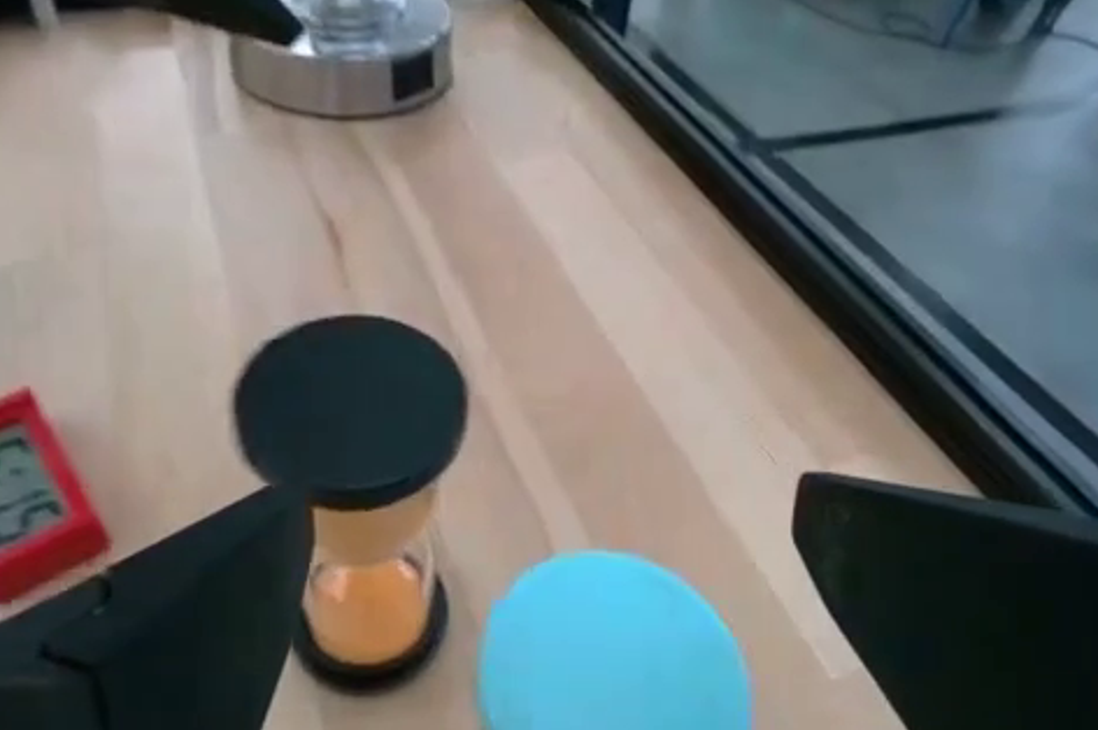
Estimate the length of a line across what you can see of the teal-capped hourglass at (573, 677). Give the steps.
True size: about 4.3 cm
Edge pixels: (478, 677), (747, 677)
Size in the image = 747 - 478 = 269 px
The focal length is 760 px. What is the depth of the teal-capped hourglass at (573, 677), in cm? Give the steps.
Depth = focal length * true size / size in the image = 760 * 4.3 / 269 = 12.1 cm
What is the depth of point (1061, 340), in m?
1.690
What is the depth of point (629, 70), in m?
0.446
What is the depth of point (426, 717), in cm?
20.5
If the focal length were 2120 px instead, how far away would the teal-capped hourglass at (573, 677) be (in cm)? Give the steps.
Depth = focal length * true size / size in the image = 2120 * 4.3 / 269 = 33.9 cm
